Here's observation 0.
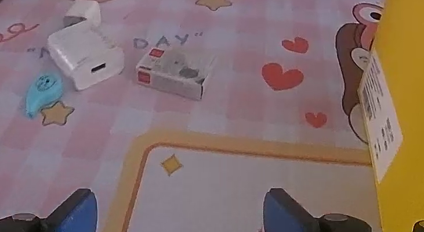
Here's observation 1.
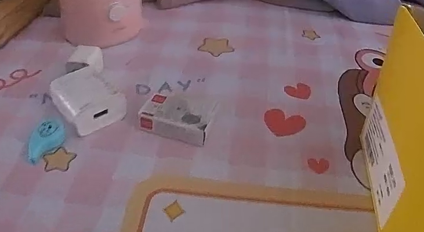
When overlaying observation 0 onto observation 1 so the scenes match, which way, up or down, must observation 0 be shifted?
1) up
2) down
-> 2) down
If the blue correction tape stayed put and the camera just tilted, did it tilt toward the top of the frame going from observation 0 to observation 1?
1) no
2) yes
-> 2) yes
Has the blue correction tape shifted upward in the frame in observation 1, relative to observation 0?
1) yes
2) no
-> 2) no
